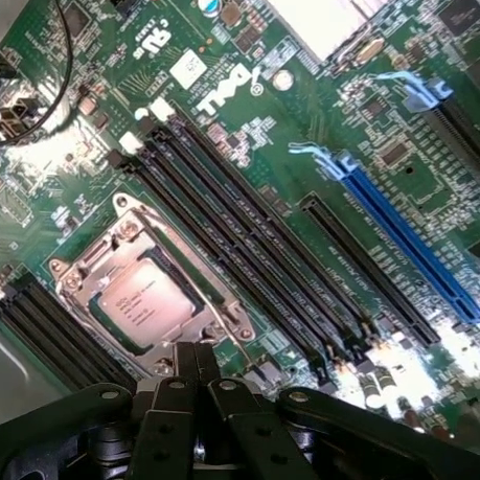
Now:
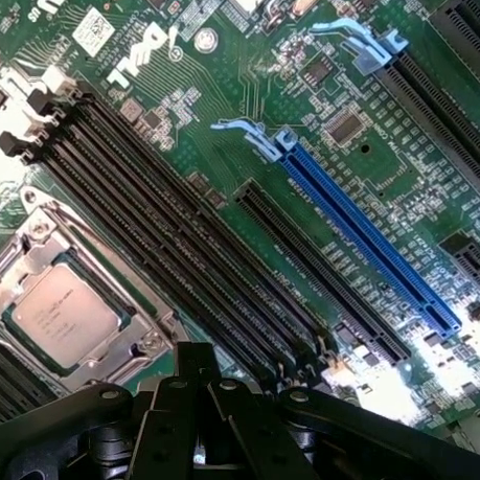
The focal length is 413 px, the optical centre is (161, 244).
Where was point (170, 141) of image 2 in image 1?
[247, 160]
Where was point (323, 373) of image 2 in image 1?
[368, 353]
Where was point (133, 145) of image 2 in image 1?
[217, 162]
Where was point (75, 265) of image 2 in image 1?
[158, 260]
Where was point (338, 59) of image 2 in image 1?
[391, 98]
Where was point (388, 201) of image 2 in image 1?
[426, 213]
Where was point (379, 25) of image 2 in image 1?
[425, 73]
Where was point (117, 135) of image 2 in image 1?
[204, 153]
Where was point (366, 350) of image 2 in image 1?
[402, 336]
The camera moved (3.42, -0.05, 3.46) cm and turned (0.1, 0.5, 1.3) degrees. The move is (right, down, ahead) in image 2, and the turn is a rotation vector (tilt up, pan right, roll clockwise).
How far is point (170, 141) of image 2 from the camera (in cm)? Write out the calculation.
Same point in image 1: (247, 160)
Lens distortion: small
Corrected for the turn = (247, 160) rotated by (-0.1, -0.5, -1.3) degrees = (241, 159)
Parallax in x = 241 − 170 = 71 px
Pixels from centre = 241 − 161 = 80 px
Depth = (focal length × move right − pixels from centre × move ahead) / parallax = (413 × 3.42 − 80 × 3.46) / 71 = (1412.46 − 276.8) / 71 = 1135.66 / 71 = 16.0 cm
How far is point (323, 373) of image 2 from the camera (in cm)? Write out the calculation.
Same point in image 1: (368, 353)
Lens distortion: small
Corrected for the turn = (368, 353) rotated by (-0.1, -0.5, -1.3) degrees = (366, 349)
Parallax in x = 366 − 323 = 43 px
Pixels from centre = 366 − 161 = 205 px
Depth = (focal length × move right − pixels from centre × move ahead) / parallax = (413 × 3.42 − 205 × 3.46) / 43 = (1412.46 − 709.3) / 43 = 703.16 / 43 = 16.4 cm
